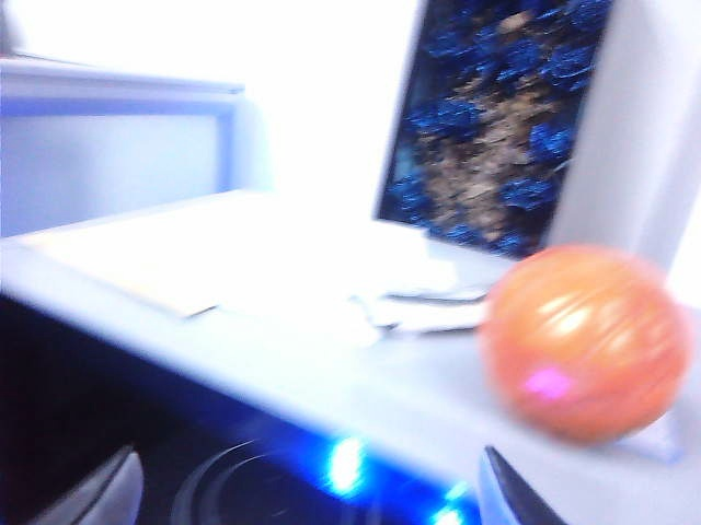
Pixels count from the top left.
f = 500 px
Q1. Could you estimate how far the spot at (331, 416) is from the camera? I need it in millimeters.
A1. roughly 196 mm

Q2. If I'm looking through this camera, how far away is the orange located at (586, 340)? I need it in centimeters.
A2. roughly 17.3 cm

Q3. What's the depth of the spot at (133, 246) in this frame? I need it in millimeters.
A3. roughly 326 mm

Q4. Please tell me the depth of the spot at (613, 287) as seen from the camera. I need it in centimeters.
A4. roughly 17.8 cm

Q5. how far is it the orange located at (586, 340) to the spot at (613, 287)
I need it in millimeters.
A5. roughly 22 mm

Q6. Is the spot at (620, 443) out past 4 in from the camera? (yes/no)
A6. yes

